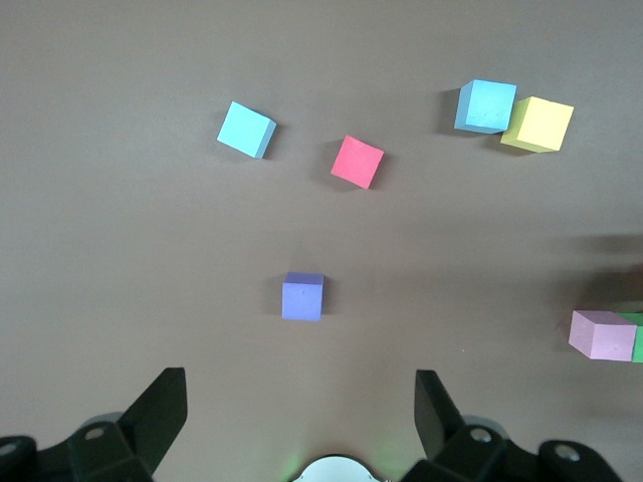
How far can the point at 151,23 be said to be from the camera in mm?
592

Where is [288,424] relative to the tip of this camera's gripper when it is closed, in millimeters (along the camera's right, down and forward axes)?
(-56, 267, 548)

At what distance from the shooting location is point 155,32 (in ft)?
1.948

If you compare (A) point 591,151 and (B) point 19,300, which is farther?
(B) point 19,300

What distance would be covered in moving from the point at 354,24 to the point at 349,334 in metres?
0.496

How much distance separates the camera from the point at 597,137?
59.7 centimetres

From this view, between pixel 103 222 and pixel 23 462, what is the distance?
64.0 cm

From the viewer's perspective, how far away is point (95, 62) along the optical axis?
60.5cm

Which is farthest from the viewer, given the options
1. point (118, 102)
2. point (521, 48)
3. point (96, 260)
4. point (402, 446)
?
point (402, 446)

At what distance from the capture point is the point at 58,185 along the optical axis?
64.4cm

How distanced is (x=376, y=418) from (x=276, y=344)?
22.6 cm

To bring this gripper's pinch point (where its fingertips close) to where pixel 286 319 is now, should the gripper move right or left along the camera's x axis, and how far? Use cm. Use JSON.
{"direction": "left", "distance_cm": 5.5}

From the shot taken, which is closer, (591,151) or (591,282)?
(591,151)

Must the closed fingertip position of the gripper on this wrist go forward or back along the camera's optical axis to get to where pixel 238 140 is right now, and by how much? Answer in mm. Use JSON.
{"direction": "forward", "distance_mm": 396}

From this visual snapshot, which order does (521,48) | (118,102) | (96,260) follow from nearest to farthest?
(521,48) → (118,102) → (96,260)

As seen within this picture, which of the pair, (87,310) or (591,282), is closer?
(591,282)

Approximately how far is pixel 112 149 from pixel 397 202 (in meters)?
0.472

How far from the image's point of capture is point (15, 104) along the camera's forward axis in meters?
0.622

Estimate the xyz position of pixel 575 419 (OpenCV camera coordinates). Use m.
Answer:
(0.446, 0.310, 0.687)

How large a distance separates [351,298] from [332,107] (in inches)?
12.27

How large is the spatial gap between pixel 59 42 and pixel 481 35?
2.125 feet

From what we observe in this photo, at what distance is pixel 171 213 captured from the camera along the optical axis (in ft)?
2.121

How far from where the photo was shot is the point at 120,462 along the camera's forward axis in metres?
0.088

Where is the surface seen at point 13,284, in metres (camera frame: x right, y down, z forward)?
(-0.549, 0.070, 0.681)

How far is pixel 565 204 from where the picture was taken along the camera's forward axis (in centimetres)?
61.8

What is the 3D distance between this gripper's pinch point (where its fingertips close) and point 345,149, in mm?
442

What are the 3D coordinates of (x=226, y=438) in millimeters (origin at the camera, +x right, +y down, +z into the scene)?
(-183, 361, 723)
